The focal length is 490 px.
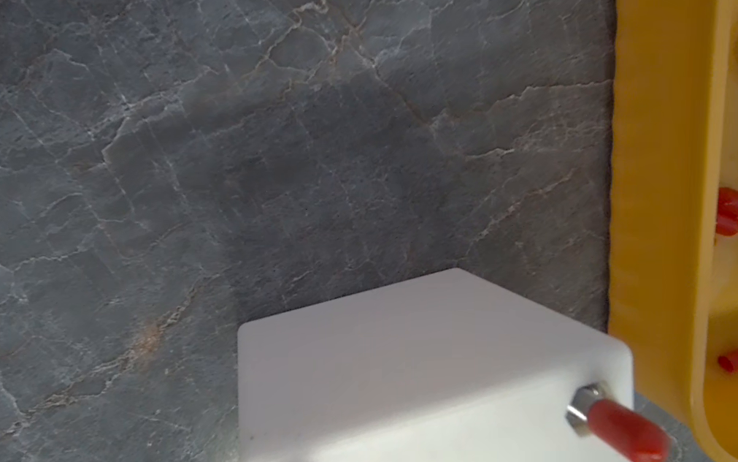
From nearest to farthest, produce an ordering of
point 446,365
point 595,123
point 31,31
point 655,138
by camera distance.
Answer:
1. point 446,365
2. point 31,31
3. point 655,138
4. point 595,123

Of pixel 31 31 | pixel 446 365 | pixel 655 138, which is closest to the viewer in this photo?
pixel 446 365

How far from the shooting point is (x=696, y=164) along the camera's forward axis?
7.77 inches

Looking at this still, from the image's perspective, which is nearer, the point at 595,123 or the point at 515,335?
the point at 515,335

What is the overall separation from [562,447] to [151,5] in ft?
0.658

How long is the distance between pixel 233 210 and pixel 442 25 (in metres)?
0.115

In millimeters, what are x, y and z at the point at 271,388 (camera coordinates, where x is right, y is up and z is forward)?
(-30, -45, 144)

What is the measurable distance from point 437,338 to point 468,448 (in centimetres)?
4.2

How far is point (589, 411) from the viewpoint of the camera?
13.0 cm

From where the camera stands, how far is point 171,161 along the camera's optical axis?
200mm

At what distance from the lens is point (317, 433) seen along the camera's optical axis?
0.116 m

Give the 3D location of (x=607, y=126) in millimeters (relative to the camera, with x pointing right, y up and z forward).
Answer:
(110, 44, 253)

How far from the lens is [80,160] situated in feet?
0.624

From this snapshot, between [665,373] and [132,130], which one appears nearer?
[132,130]

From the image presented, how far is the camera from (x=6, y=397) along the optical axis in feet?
0.622

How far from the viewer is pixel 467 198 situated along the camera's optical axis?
23.8 cm

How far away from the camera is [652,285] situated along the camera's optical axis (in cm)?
22.5

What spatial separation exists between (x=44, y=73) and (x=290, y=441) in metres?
0.163

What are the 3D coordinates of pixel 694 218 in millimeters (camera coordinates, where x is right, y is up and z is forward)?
(119, 2, 199)

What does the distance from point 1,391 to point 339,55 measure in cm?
19.6

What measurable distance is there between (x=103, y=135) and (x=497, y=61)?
6.66 inches

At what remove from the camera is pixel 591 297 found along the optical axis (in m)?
0.262

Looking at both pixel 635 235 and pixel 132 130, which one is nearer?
pixel 132 130
